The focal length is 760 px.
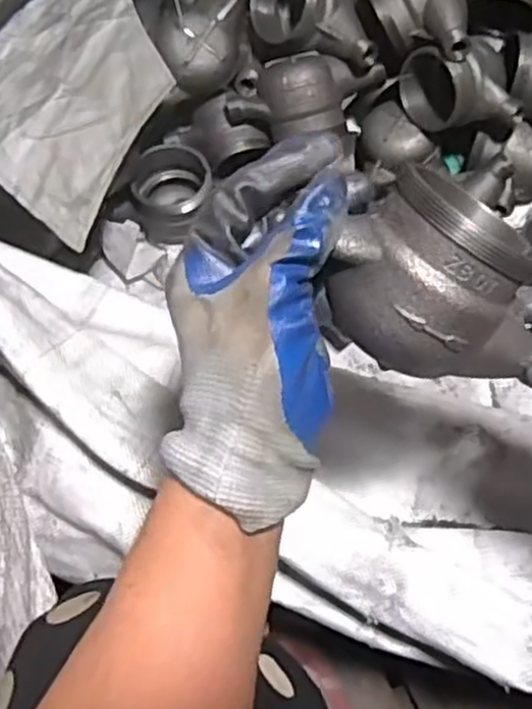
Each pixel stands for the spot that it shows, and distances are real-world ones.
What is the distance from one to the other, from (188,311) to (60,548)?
322mm

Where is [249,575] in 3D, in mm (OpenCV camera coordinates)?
(-5, 85, 308)

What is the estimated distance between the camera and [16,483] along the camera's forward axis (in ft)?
1.85

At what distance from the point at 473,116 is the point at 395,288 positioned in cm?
42.0

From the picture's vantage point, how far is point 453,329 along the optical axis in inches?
12.75

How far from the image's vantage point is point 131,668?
0.30 m

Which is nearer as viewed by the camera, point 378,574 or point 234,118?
point 378,574

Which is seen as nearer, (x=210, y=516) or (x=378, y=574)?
(x=210, y=516)

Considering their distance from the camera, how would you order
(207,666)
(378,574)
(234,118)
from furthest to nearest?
(234,118) → (378,574) → (207,666)

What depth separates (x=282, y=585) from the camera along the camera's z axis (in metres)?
0.52

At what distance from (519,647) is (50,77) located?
49.8 centimetres

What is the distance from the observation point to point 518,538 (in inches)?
20.74

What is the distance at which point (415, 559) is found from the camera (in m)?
0.48

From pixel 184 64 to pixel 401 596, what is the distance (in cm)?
51.0

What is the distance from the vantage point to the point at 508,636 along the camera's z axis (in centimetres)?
46.7

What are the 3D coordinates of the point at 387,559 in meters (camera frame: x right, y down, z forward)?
(0.078, 0.127, 0.479)

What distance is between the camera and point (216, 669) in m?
0.30

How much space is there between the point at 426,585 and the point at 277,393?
23.9 centimetres

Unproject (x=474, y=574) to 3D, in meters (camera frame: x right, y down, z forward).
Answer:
(0.139, 0.144, 0.499)

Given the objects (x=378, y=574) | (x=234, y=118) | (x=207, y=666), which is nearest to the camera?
(x=207, y=666)

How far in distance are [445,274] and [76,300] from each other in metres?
0.43

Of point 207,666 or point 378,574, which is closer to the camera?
point 207,666

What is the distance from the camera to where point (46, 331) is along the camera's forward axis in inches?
21.78
